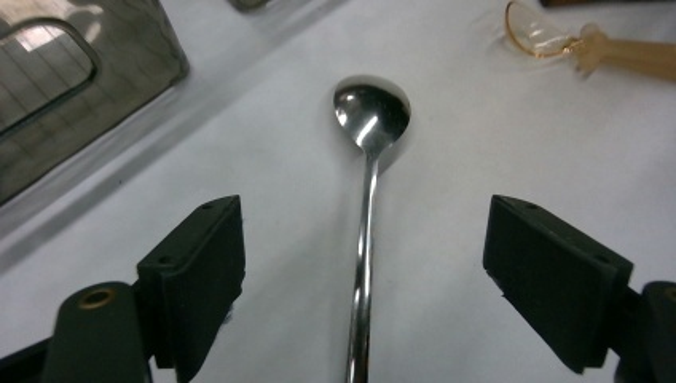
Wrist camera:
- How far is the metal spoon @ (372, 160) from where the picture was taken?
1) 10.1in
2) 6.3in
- 2
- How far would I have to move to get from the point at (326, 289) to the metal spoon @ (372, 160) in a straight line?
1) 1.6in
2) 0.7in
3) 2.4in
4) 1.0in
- 3
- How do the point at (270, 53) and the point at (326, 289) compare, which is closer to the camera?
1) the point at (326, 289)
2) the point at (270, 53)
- 1
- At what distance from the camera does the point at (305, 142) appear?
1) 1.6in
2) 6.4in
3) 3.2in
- 2
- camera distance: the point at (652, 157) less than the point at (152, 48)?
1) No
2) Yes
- 1
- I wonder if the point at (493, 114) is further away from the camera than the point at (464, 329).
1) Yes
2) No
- 1
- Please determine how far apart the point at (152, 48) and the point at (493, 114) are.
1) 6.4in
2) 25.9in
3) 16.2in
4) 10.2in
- 1
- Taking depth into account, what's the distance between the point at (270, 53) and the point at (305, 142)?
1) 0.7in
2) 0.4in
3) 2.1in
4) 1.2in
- 3
